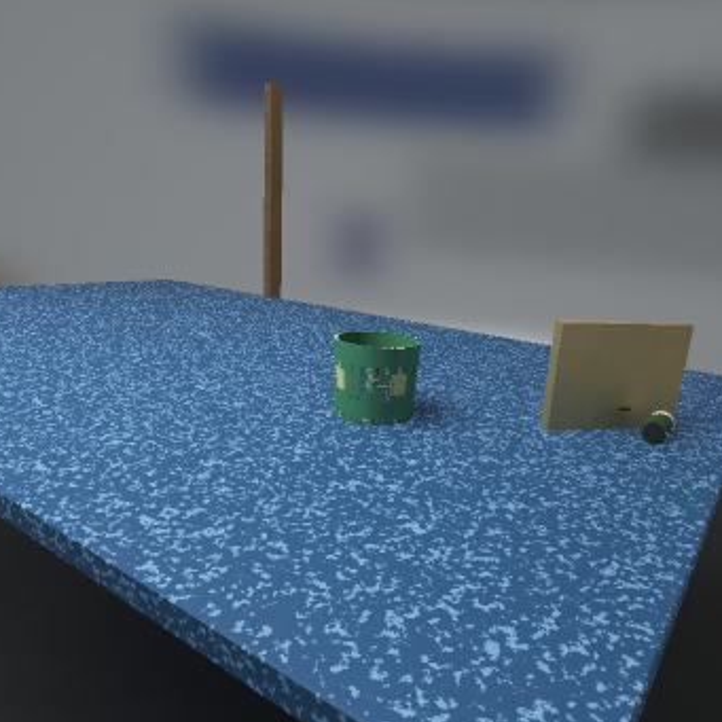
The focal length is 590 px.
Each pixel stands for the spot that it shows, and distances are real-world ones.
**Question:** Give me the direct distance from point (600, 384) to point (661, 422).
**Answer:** 0.092m

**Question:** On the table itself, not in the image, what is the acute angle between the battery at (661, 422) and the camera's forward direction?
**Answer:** 35°

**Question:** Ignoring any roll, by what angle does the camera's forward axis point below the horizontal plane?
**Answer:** 13°

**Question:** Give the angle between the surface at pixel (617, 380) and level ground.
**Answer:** 90°

